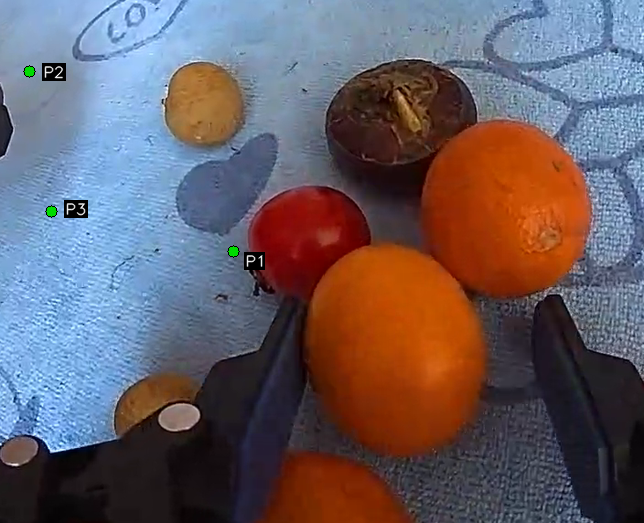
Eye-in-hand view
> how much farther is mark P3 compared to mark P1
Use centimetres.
3.2 cm
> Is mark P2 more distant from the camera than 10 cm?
yes
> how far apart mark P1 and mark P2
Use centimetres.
17.2 cm
